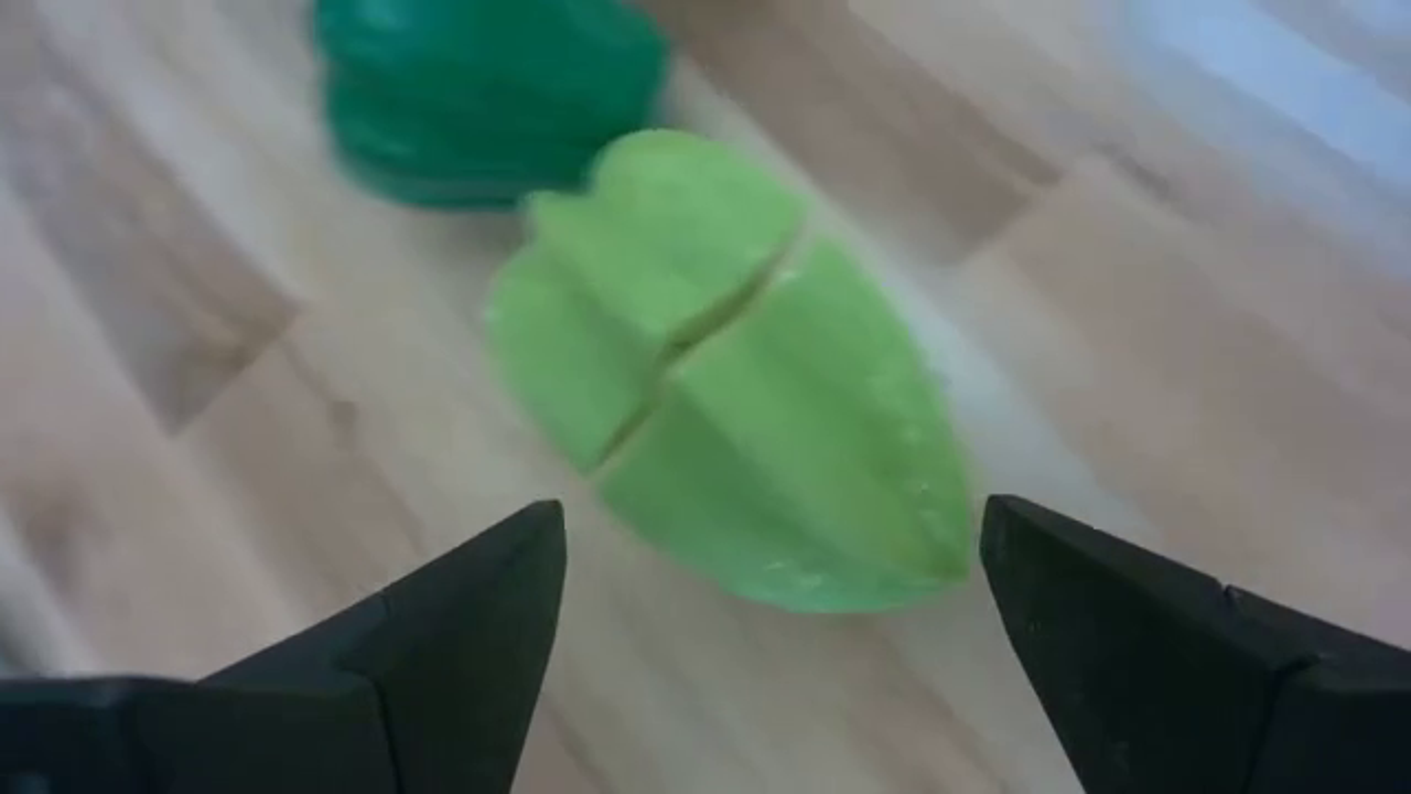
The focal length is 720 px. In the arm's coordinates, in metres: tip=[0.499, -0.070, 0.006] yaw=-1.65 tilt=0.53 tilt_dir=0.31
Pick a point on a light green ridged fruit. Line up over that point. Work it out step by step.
Light green ridged fruit: pixel (717, 376)
Going straight down, the gripper lands at: (778, 521)
Gap right in the picture ≈ -0.003 m
Gap up in the picture ≈ 0.019 m
Picture right, in the arm's axes = (cos(yaw), sin(yaw)) = (cos(-1.65), sin(-1.65)) = (-0.079, -0.997)
Picture up, in the arm's axes = (-sin(yaw), cos(yaw)) = (0.997, -0.079)
Move = gap right * picture right + gap up * picture up = -0.003 * (-0.079, -0.997) + 0.019 * (0.997, -0.079) = (0.019, 0.001) m
Goal = tip + move = (0.499, -0.070) + (0.019, 0.001) = (0.518, -0.069) m
Distance to move = sqrt(0.019^2 + 0.001^2) = 0.019 m
Already lined up (within 0.02 m)? 0.019 < 0.02, so yes
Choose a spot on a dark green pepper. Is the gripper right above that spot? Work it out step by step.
Dark green pepper: pixel (481, 89)
Going straight down, the gripper lands at: (778, 521)
Gap right in the picture ≈ -0.043 m
Gap up in the picture ≈ 0.067 m
Picture right, in the arm's axes = (cos(yaw), sin(yaw)) = (cos(-1.65), sin(-1.65)) = (-0.079, -0.997)
Picture up, in the arm's axes = (-sin(yaw), cos(yaw)) = (0.997, -0.079)
Move = gap right * picture right + gap up * picture up = -0.043 * (-0.079, -0.997) + 0.067 * (0.997, -0.079) = (0.070, 0.038) m
Goal = tip + move = (0.499, -0.070) + (0.070, 0.038) = (0.569, -0.032) m
Distance to move = sqrt(0.070^2 + 0.038^2) = 0.080 m
Lined up (within 0.02 m)? 0.080 >= 0.02, so no
